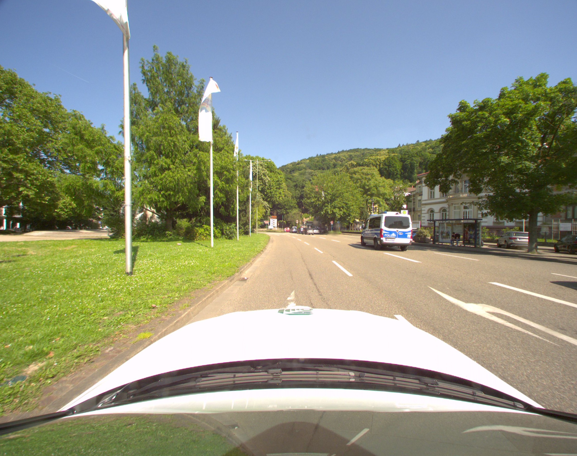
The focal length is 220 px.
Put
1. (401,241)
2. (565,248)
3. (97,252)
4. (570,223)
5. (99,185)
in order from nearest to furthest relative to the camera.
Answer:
(97,252) → (401,241) → (99,185) → (565,248) → (570,223)

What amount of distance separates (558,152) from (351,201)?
37593 mm

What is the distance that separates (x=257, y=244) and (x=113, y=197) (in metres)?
11.9

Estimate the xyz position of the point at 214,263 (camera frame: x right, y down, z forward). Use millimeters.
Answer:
(-2801, 1307, 7710)

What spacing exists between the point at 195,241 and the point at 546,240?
34303 millimetres

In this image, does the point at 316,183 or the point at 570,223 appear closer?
the point at 570,223

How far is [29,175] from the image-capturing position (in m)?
23.8

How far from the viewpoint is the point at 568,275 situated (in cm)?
690

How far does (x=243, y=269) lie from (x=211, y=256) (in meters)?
2.77

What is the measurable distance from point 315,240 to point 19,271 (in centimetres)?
2074

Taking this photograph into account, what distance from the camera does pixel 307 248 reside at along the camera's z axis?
1522 centimetres

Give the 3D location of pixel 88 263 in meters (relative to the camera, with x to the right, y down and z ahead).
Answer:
(-6.35, 1.12, 6.71)

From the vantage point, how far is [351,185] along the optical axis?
53033mm

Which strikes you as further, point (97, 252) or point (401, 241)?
point (401, 241)

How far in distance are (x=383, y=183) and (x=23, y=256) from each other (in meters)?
67.0

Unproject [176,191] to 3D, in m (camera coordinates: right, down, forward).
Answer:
(-7.97, -2.39, 14.81)

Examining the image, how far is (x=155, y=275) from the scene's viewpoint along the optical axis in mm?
5597

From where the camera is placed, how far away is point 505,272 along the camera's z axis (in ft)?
23.3

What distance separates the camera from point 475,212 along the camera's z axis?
106 ft

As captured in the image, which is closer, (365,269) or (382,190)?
(365,269)

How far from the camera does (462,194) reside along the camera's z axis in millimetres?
33022

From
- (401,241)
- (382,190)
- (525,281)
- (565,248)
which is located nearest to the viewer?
(525,281)

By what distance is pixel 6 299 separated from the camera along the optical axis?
11.4 feet
